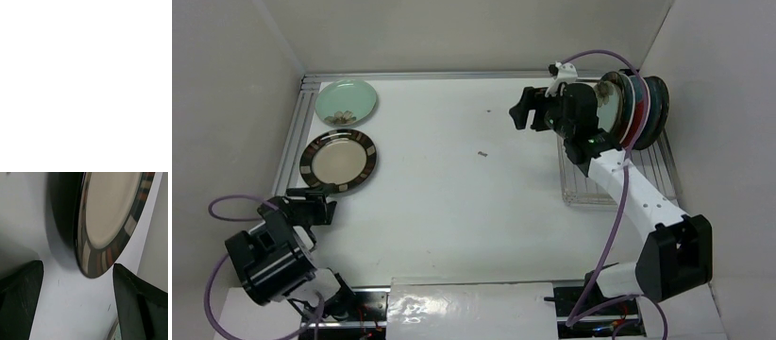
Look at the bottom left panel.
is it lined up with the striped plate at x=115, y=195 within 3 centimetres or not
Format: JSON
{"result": false}

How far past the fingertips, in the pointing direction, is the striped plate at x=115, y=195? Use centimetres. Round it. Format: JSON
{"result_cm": 10}

